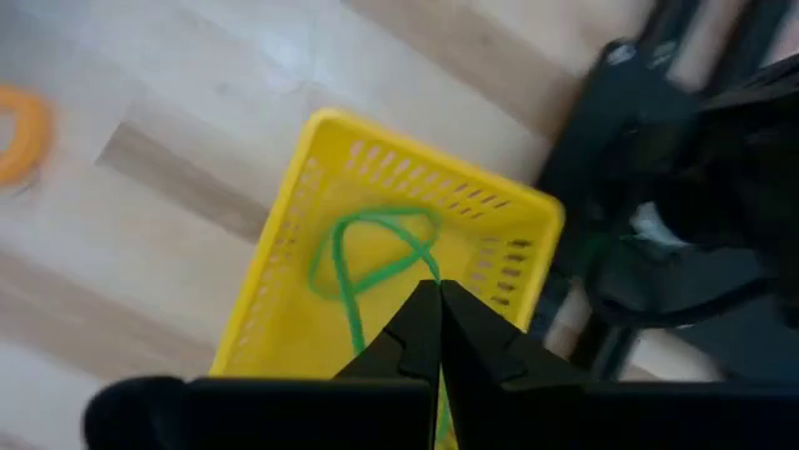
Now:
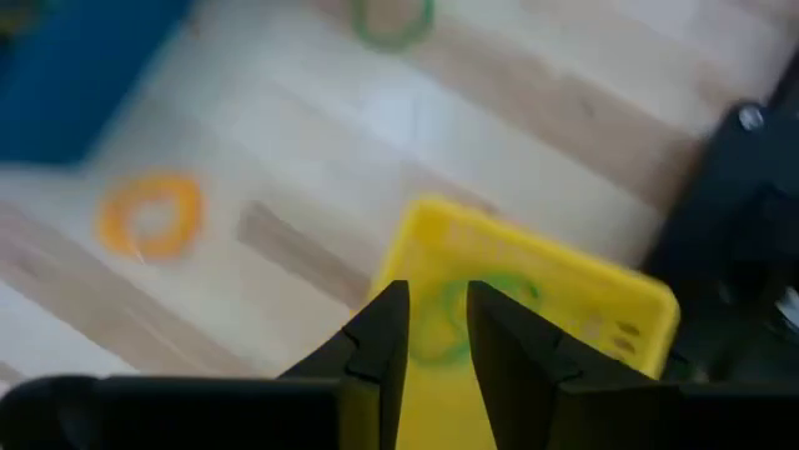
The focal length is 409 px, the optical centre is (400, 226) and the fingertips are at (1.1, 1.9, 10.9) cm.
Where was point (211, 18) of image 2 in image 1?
out of view
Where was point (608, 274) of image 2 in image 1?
[507, 190]
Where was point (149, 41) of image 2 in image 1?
out of view
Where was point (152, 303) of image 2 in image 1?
out of view
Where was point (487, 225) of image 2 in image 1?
[393, 143]
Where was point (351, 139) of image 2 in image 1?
[241, 55]
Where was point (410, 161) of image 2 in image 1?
[309, 83]
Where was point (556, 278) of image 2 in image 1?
[459, 200]
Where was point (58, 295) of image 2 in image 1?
out of view
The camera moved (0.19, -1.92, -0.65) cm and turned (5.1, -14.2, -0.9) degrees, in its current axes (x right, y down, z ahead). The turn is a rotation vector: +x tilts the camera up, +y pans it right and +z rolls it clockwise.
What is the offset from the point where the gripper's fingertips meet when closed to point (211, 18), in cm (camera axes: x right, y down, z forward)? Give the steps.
Same point in image 1: out of view, so can't triangulate
Depth by eye ~ 23.9 cm
Right of the camera ~ -11.1 cm
Down from the camera ~ -12.3 cm
Offset = (right, down, depth) - fingertips = (-11.1, -12.3, 23.9) - (1.1, 1.9, 10.9) = (-12.2, -14.2, 13.0) cm
Would closing now pinch that exact spot? no
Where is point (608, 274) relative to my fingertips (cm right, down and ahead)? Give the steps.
Same point in image 1: (507, 190)
Lens distortion: small
Corrected for the turn = (507, 190) rotated by (-5.1, 14.2, 0.9) degrees = (625, 228)
Shift in y = 228 - 274 = -46 px
Pixels from centre = 228 - 226 = 2 px
Depth = (focal length * move down - pixels from centre * move ahead) / shift = (409 * (-1.92) - 2 * (-0.65)) / (-46) = (-785.28 - (-1.3)) / (-46) = -783.98 / (-46) = 17.0 cm
Right of the camera = (x - centre x) * depth / focal length = (608 - 400) * 17.0 / 409 = 8.6 cm
Down from the camera = (y - centre y) * depth / focal length = (274 - 226) * 17.0 / 409 = 2.0 cm
Offset = (right, down, depth) - fingertips = (8.6, 2.0, 17.0) - (1.1, 1.9, 10.9) = (7.5, 0.1, 6.1) cm
Would closing now pinch that exact spot? no
